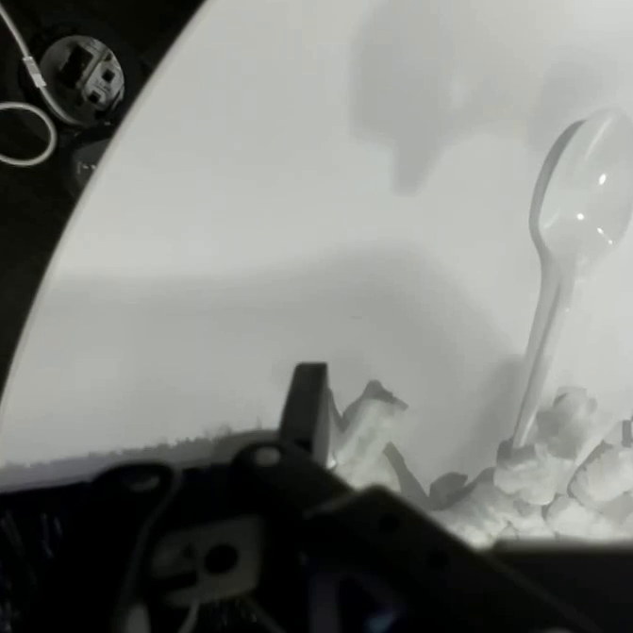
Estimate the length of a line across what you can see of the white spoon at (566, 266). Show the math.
Real span ≈ 12.1 cm
Edges: (522, 444), (606, 110)
Span in the image = √((606 − 522)² + (444 − 110)²) = 344 px
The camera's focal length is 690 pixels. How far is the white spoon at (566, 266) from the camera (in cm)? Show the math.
Depth = focal length × real span / span in the image = 690 × 12.1 / 344 = 24.3 cm
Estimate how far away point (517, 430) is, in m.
0.255
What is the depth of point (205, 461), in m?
0.257
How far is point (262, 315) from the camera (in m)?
0.243
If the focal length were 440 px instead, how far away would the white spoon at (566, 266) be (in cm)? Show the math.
Depth = focal length × real span / span in the image = 440 × 12.1 / 344 = 15.5 cm
